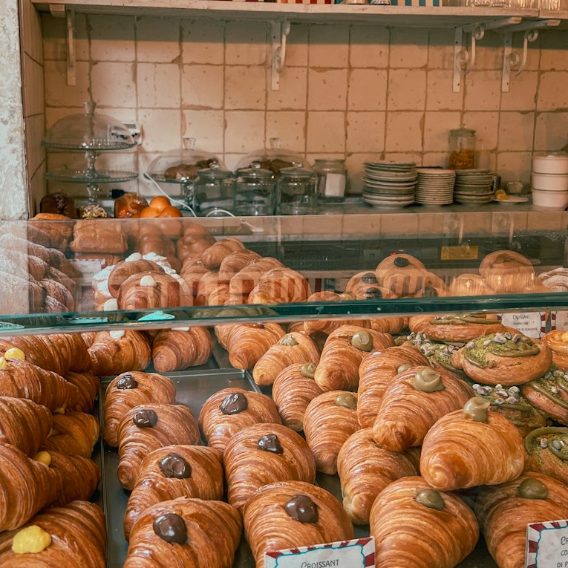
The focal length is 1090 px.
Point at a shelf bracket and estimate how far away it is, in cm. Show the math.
Location: (278, 50)
Opposite edges: (275, 90), (281, 20)
Size in pixels = √((281 − 275)² + (90 − 20)²) = 70 px
Actual size ≈ 17.1 cm
Distance = focal length × actual size / size in pixels = 1090 × 17.1 / 70 = 266.3 cm
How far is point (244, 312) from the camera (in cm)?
107.6
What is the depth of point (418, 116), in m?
2.833
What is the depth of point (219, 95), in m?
2.674
